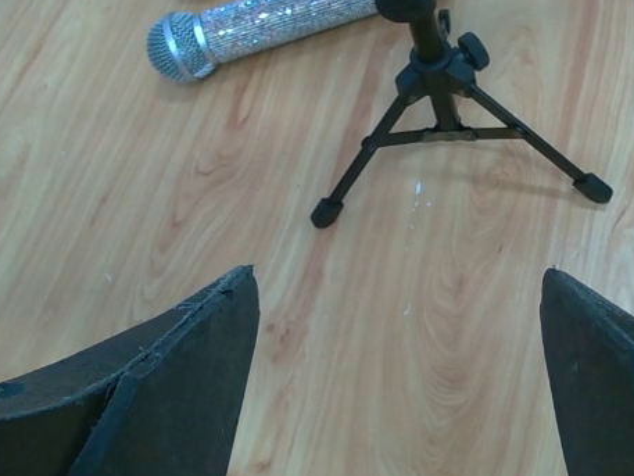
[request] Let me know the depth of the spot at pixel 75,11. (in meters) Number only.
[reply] 0.562
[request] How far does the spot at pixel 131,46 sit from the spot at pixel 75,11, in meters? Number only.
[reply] 0.085
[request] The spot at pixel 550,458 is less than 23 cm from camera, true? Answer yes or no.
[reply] No.
